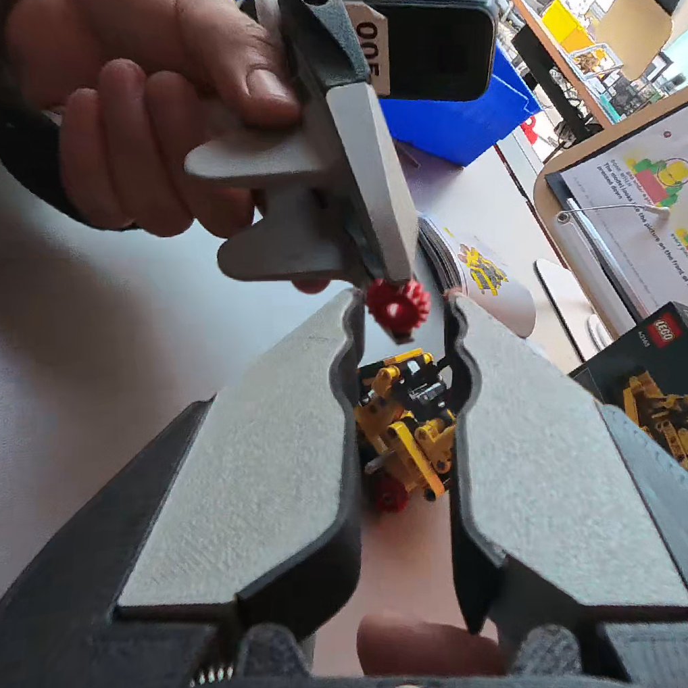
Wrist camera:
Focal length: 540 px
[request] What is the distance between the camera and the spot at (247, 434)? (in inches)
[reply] 3.6 in
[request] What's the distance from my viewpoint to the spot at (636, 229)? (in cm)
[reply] 47.1 cm
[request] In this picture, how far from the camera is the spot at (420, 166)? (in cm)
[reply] 52.8 cm
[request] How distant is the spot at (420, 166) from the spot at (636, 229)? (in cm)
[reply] 21.2 cm
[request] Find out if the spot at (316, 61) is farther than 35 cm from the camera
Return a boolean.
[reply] False
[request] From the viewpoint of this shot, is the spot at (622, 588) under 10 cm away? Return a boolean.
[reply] True
